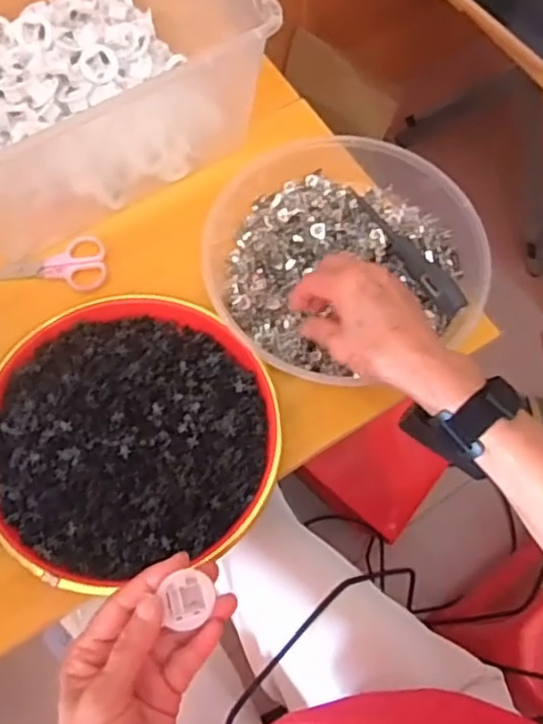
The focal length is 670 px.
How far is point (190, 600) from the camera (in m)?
0.37
